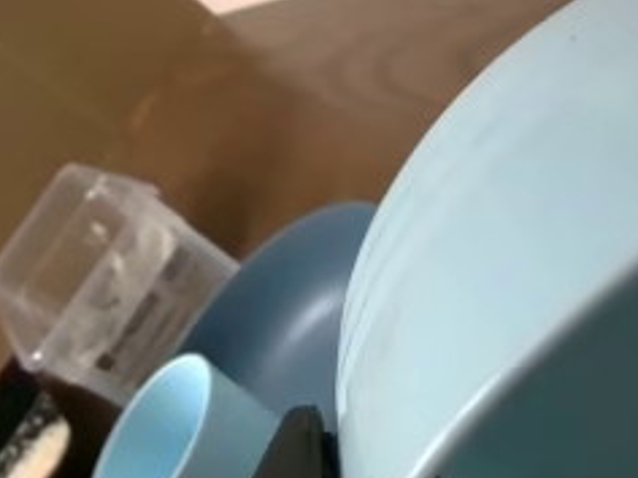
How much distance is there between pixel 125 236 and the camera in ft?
1.783

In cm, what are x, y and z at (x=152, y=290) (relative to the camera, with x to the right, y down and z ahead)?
(-10.2, 3.1, 54.3)

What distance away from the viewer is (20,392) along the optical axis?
0.788m

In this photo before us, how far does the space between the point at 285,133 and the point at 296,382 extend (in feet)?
0.984

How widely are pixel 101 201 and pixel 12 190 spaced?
427 millimetres

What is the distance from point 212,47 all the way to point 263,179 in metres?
0.463

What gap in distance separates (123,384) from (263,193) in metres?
0.200

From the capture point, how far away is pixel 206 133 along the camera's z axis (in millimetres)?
897

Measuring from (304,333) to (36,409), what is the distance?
1.303 ft

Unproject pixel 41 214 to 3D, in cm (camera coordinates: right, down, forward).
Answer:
(-24.9, -2.3, 79.1)

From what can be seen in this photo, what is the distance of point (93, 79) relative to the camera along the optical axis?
3.843 feet

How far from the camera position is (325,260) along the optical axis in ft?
1.511

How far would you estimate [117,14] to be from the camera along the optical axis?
1167 millimetres

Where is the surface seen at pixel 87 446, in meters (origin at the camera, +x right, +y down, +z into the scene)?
(-0.151, 0.135, 0.589)

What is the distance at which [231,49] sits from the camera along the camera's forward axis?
1020mm

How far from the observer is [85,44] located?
1158 millimetres

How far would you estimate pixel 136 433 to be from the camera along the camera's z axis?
15.04 inches

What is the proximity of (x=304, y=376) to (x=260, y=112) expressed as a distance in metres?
0.391
